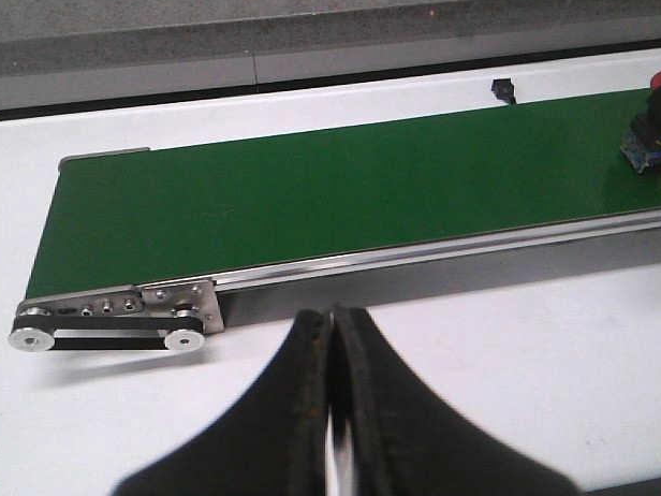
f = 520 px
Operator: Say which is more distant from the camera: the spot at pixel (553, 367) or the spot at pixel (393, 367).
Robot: The spot at pixel (553, 367), it's more distant.
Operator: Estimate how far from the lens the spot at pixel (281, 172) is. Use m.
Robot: Estimated at 0.441 m.
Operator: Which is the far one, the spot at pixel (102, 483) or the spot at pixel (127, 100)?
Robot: It's the spot at pixel (127, 100).
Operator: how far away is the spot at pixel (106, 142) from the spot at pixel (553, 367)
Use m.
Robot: 0.500 m or so.
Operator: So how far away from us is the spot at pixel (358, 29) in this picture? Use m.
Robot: Close to 0.592 m.
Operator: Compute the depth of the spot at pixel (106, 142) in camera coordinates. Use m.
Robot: Approximately 0.586 m.
